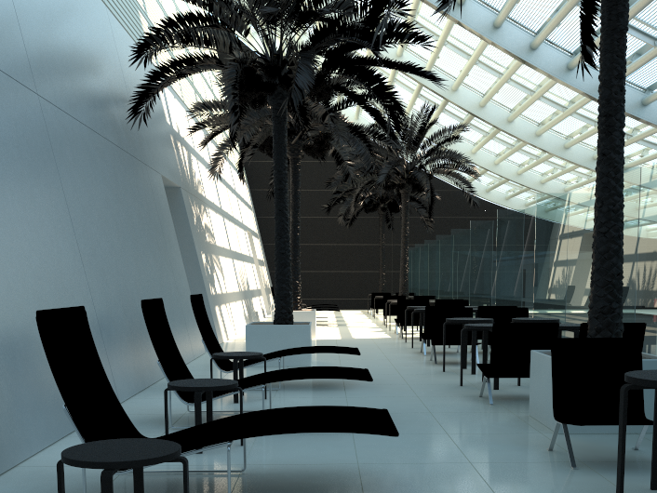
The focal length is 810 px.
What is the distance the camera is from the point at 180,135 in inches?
744

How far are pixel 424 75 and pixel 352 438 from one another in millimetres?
7816

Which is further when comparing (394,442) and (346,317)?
(346,317)

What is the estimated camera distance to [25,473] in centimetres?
547

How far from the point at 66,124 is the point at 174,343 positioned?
313 centimetres

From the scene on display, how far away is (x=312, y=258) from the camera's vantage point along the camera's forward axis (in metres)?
37.8

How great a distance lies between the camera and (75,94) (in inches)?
409

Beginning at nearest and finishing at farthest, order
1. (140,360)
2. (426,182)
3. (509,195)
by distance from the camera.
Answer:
1. (140,360)
2. (426,182)
3. (509,195)

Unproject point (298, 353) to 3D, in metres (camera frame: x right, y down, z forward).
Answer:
(-0.37, 1.29, 9.80)

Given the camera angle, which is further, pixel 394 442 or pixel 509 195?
pixel 509 195

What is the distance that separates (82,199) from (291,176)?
9.86 metres

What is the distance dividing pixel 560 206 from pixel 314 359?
467 centimetres

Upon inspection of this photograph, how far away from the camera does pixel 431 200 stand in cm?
2781

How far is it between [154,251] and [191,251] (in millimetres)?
4265

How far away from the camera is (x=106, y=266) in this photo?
9635 mm

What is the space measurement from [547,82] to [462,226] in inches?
682

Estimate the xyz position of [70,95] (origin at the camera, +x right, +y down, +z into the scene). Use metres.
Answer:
(-3.03, -1.74, 10.10)

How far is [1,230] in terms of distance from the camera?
673 centimetres

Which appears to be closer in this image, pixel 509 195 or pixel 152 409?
pixel 152 409

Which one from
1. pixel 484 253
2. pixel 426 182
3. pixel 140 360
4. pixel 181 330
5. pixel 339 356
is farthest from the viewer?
pixel 426 182

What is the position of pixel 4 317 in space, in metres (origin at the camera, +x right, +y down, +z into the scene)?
(-2.47, 0.55, 6.27)

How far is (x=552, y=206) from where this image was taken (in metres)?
12.6

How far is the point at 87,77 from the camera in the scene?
11271mm
